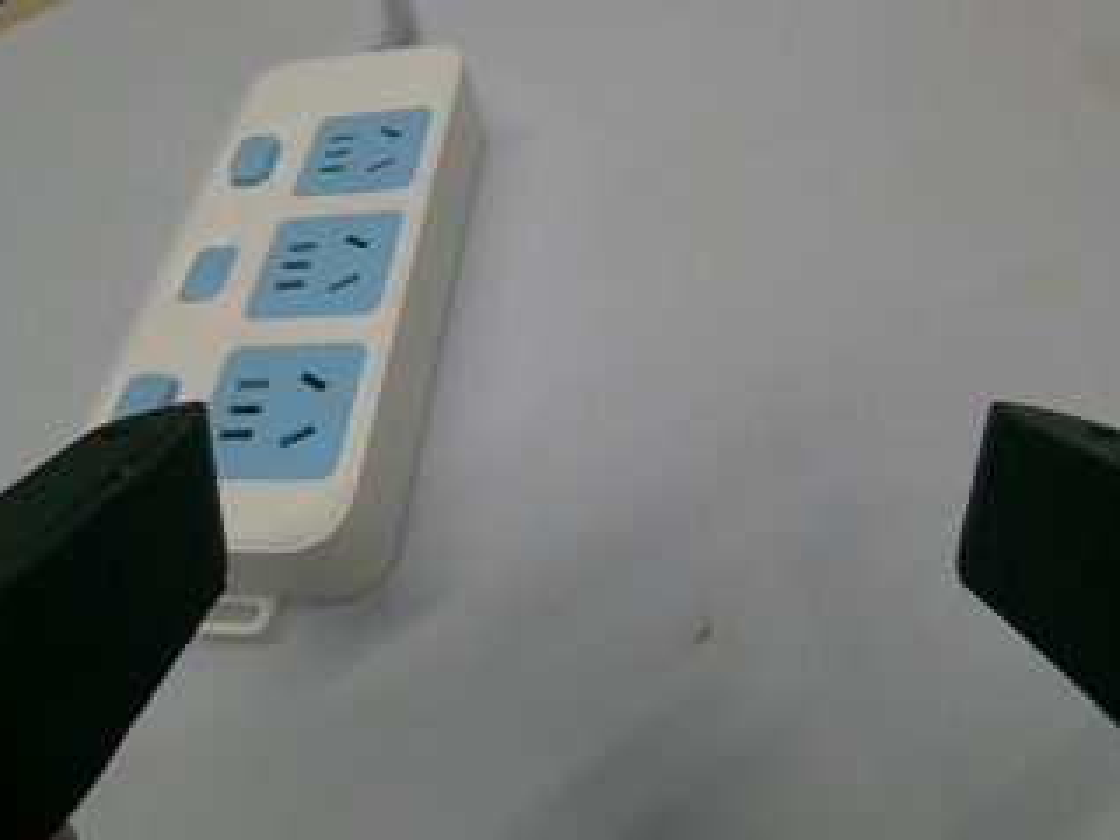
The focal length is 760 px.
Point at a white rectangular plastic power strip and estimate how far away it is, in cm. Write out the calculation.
Location: (285, 334)
Edge pixels: (149, 303), (434, 362)
Apparent size = √((434 - 149)² + (362 - 303)²) = 291 px
Physical size ≈ 7.3 cm
Distance from the camera = focal length · physical size / apparent size = 760 · 7.3 / 291 = 19.1 cm
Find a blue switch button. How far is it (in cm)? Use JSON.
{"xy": [260, 148], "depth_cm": 21.2}
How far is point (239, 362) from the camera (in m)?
0.171
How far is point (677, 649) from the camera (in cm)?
15.2
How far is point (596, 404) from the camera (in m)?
0.186
